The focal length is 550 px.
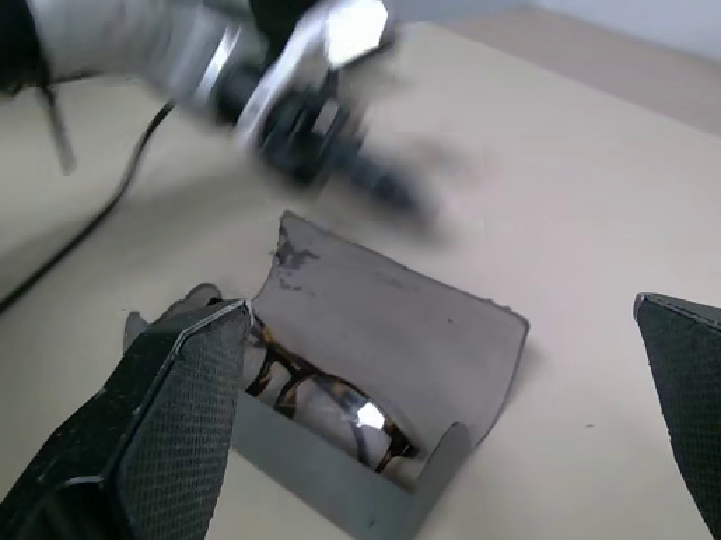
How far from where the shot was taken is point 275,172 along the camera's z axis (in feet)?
1.046

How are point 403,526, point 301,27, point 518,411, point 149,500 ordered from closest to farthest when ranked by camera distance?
1. point 149,500
2. point 403,526
3. point 518,411
4. point 301,27

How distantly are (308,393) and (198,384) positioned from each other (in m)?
0.169

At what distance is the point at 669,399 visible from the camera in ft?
0.281

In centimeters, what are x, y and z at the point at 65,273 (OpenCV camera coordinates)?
(-17.7, 0.2, 34.2)

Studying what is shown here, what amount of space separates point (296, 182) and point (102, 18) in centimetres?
12.6

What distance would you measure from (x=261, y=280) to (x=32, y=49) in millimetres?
157

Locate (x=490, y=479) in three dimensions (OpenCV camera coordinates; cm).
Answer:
(5.1, 8.2, 21.3)

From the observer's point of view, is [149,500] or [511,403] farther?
[511,403]

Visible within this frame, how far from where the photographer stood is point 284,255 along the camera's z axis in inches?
12.75

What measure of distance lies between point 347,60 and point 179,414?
0.867ft

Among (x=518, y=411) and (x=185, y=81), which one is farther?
(x=185, y=81)

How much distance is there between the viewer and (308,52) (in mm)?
300

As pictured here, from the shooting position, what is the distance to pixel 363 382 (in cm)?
25.7

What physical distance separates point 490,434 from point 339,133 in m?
0.176

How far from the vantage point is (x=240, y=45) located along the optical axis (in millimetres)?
317

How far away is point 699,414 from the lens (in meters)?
0.077

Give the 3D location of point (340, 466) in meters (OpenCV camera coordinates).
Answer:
(-0.007, 0.071, 0.199)

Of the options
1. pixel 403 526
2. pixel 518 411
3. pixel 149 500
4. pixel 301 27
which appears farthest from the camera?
pixel 301 27

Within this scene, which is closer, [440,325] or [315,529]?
[315,529]

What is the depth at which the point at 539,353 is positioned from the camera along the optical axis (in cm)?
26.0

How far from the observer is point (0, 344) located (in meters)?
0.297

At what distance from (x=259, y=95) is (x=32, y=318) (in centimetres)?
17.4
